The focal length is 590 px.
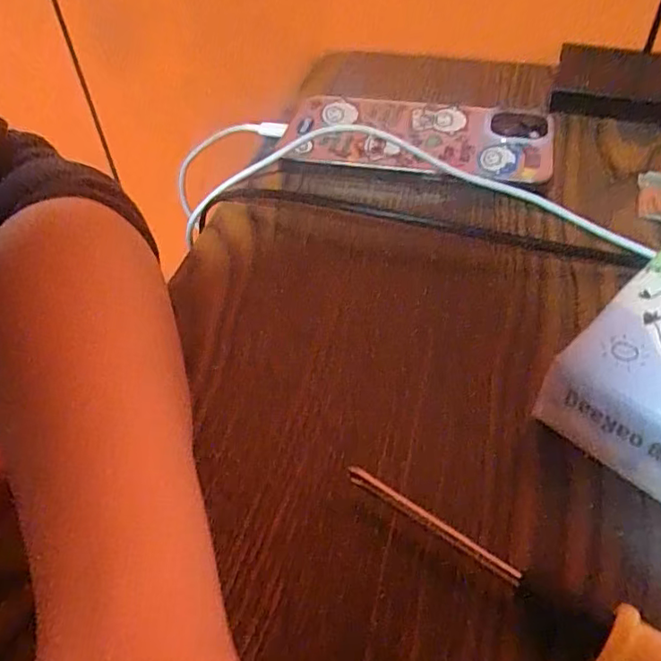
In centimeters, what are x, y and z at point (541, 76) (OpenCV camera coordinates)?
(12.8, -15.4, 35.7)

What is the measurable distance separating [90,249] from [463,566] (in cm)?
16.7

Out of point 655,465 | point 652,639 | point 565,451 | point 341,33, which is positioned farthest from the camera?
point 341,33

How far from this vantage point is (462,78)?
14.39 inches

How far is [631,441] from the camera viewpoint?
0.172 metres

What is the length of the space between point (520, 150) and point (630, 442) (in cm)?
17.0

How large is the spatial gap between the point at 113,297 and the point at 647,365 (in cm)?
18.9

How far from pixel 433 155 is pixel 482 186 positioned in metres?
0.031

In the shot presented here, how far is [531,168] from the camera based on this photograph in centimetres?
28.0

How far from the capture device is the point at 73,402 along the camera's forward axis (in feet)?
0.818

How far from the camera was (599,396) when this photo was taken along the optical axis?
6.78 inches

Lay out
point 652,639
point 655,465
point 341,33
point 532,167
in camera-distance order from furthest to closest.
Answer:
1. point 341,33
2. point 532,167
3. point 655,465
4. point 652,639

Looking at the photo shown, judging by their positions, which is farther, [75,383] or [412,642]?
[75,383]

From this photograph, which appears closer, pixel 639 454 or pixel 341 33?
pixel 639 454

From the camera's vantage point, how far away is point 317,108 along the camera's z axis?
1.096 feet

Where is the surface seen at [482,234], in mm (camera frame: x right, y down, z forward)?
(66, -42, 256)

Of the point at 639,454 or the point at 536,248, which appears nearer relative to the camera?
the point at 639,454

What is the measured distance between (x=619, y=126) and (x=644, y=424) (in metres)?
0.208

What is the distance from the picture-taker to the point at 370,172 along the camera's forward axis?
0.990 feet

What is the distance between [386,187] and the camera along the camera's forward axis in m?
0.300

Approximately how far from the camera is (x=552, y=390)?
185 mm

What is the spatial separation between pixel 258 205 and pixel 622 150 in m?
0.191

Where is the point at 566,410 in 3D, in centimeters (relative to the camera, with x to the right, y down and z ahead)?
(7.3, 2.5, 18.3)
